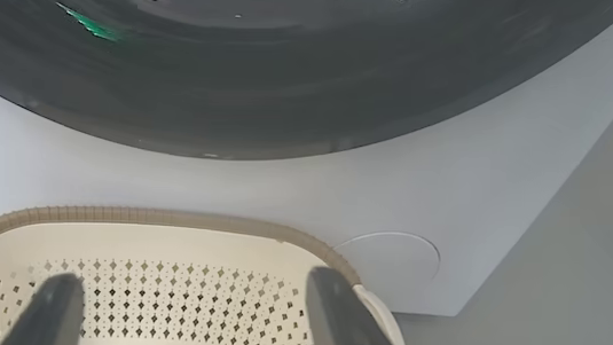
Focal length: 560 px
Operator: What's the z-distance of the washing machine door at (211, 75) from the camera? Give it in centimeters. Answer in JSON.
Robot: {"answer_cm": 29.9}
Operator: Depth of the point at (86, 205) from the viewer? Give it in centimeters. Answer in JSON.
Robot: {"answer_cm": 39.3}
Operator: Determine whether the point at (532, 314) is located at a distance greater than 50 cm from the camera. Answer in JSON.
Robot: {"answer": true}
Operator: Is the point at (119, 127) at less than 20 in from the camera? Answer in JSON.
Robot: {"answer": true}
